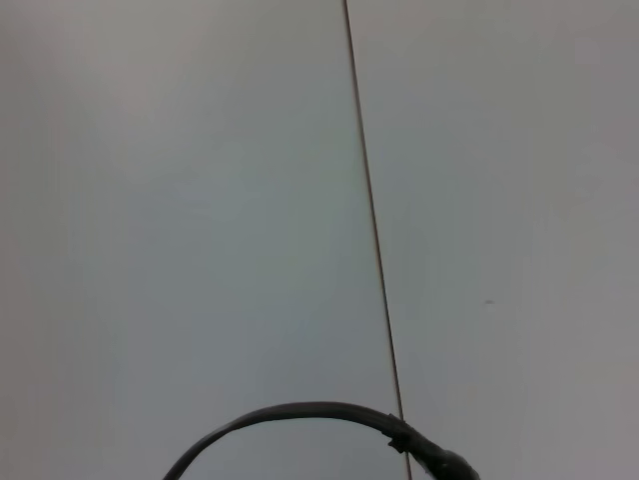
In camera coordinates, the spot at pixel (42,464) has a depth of 0.526 m.
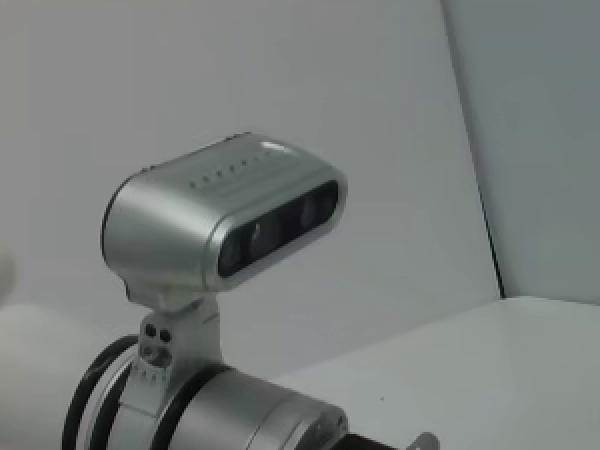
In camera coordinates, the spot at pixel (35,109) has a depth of 0.854 m.
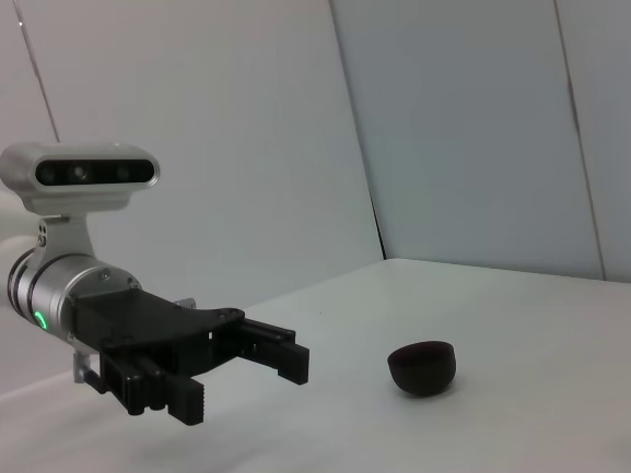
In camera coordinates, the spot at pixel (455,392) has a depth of 0.493 m.
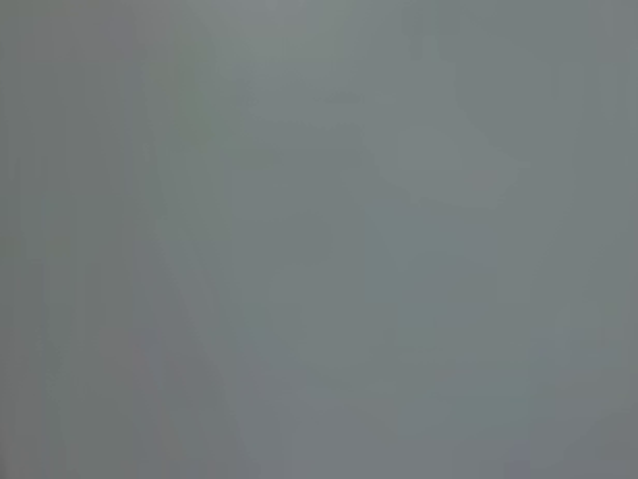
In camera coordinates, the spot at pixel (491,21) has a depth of 0.567 m.
